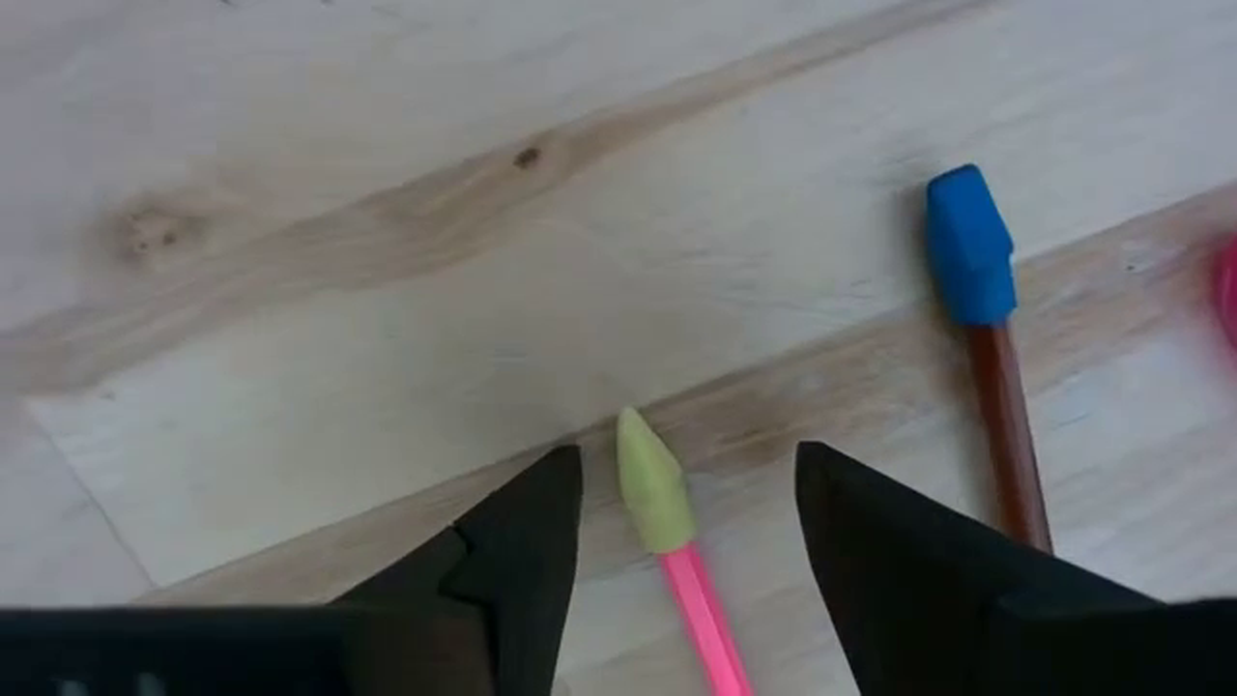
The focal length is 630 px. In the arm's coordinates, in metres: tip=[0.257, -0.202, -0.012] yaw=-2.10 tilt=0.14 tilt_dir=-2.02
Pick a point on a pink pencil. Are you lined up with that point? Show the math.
Pink pencil: at (673, 542)
Where the gripper would land: (681, 465)
Error right in the image ≈ -0.002 m
Error up in the image ≈ -0.013 m
Image right, in the arm's axes = (cos(yaw), sin(yaw)) = (cos(-2.10), sin(-2.10)) = (-0.505, -0.863)
Image up, in the arm's axes = (-sin(yaw), cos(yaw)) = (0.863, -0.505)
Move = error right × image right + error up × image up = -0.002 × (-0.505, -0.863) + (-0.013) × (0.863, -0.505) = (-0.010, 0.008) m
New position = tip + move = (0.257, -0.202) + (-0.010, 0.008) = (0.247, -0.194) m
Length of the move = √((-0.010)² + 0.008²) = 0.013 m
Lined up (within 0.02 m)? 0.013 < 0.02, so yes
